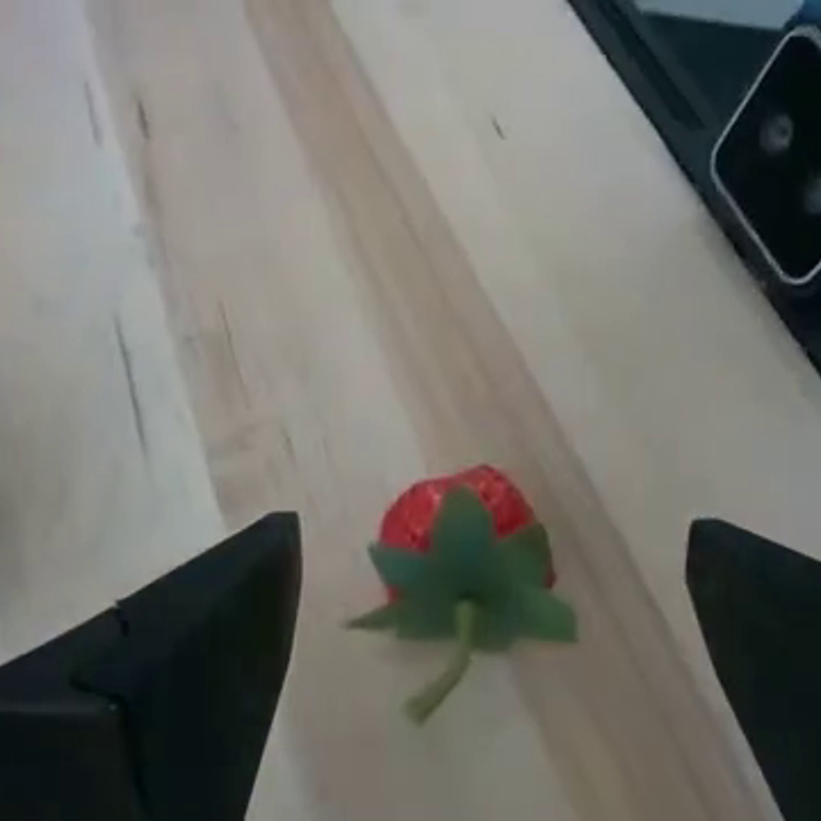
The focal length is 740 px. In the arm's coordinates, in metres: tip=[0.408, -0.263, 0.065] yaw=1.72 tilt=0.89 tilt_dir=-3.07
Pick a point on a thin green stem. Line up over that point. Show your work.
Thin green stem: at (420, 705)
Spot straight below the gripper: (485, 575)
Offset right in the picture ≈ -0.008 m
Offset up in the picture ≈ -0.015 m
Picture right, in the arm's axes = (cos(yaw), sin(yaw)) = (cos(1.72), sin(1.72)) = (-0.149, 0.989)
Picture up, in the arm's axes = (-sin(yaw), cos(yaw)) = (-0.989, -0.149)
Move = offset right * picture right + offset up * picture up = -0.008 * (-0.149, 0.989) + (-0.015) * (-0.989, -0.149) = (0.016, -0.006) m
Target = tip + move = (0.408, -0.263) + (0.016, -0.006) = (0.424, -0.269) m
Length of the move = sqrt(0.016^2 + (-0.006)^2) = 0.017 m
Lined up to begin with (within 0.02 m)? 0.017 < 0.02, so yes
